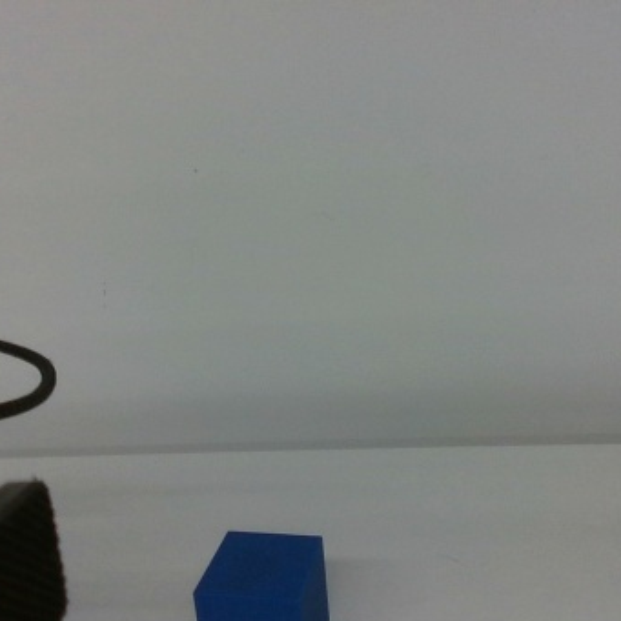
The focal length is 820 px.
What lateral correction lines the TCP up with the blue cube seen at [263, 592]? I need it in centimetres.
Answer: 3.6cm to the left
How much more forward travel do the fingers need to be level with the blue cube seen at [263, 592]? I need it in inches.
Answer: 8.4in
